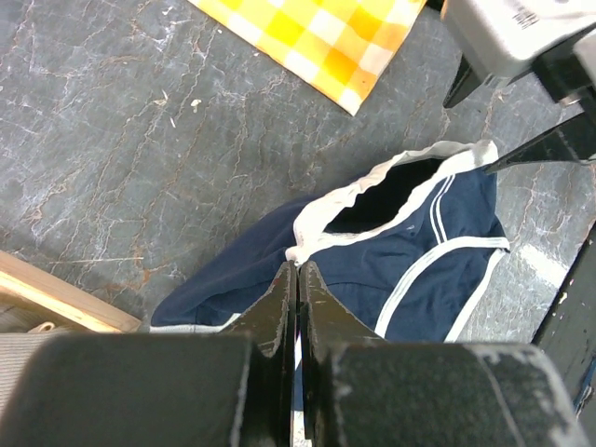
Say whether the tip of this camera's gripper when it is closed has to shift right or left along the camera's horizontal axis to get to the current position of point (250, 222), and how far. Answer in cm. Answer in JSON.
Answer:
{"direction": "left", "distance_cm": 3.8}

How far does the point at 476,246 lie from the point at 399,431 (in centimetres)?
31.6

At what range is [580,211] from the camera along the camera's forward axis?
0.35 metres

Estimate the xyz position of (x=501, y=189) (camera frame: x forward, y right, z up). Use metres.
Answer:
(0.331, 0.181, 0.033)

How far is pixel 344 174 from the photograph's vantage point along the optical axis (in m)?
0.30

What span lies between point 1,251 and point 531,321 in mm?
417

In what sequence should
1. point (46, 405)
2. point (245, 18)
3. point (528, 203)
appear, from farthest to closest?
point (528, 203)
point (245, 18)
point (46, 405)

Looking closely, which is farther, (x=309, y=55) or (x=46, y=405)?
(x=309, y=55)

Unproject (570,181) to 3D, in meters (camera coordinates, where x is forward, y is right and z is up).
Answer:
(0.350, 0.259, 0.043)

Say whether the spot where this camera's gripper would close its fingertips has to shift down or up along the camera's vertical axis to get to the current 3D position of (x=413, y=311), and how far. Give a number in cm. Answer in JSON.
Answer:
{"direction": "down", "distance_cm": 5.2}

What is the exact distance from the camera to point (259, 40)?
0.938 ft

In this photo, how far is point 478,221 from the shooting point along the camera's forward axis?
12.40 inches

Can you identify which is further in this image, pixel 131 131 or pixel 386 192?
pixel 386 192

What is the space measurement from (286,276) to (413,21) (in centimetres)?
30.7

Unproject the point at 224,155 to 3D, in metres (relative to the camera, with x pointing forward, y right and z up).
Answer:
(0.278, -0.060, 0.053)

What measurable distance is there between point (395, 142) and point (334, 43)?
9.6 centimetres

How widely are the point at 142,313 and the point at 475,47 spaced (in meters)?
0.25

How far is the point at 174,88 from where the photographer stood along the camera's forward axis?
0.27 metres

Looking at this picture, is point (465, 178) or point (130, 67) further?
point (465, 178)

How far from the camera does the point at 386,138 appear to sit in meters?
0.31

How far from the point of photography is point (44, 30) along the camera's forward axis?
0.26 metres

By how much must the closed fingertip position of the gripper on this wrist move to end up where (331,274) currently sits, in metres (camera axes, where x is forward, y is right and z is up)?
(0.129, 0.023, -0.019)

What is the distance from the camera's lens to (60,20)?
10.27 inches

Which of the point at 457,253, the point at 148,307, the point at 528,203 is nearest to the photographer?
the point at 148,307

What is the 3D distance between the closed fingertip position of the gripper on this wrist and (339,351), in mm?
116

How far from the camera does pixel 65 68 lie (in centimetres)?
25.9

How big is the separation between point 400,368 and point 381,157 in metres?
0.29
